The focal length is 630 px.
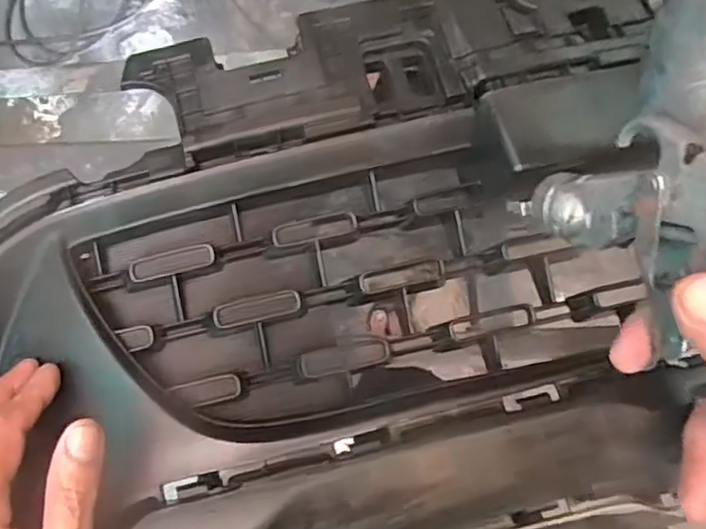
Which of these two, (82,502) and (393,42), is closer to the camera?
(82,502)

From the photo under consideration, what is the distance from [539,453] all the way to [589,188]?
0.398ft

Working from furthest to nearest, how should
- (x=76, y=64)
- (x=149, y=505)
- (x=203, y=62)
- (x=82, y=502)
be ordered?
(x=76, y=64), (x=203, y=62), (x=149, y=505), (x=82, y=502)

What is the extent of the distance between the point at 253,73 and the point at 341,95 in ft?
0.169

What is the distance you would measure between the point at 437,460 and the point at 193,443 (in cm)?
11.7

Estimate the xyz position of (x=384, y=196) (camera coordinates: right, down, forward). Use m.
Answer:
(0.023, -0.054, 0.504)

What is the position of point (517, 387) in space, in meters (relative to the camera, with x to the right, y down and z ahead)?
(0.080, 0.061, 0.341)

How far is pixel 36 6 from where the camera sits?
115.7cm

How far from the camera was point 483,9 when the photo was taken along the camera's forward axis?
0.374m

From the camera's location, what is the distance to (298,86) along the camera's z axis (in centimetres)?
35.0

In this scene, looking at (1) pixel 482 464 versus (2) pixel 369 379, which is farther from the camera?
(2) pixel 369 379

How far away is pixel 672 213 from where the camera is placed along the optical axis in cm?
26.4

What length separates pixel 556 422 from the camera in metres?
0.318

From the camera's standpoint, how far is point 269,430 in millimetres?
325

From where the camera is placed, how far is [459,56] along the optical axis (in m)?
0.365

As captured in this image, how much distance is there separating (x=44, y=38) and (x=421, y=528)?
121.8cm

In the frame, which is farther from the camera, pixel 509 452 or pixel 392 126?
pixel 392 126

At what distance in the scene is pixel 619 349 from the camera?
0.300 meters

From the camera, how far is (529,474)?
30.3 centimetres

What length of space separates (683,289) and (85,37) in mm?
1199

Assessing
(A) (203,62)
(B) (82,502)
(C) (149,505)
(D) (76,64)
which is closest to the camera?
(B) (82,502)

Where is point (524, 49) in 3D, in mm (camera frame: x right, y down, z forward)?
(95, -124, 374)

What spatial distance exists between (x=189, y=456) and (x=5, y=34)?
1191 mm
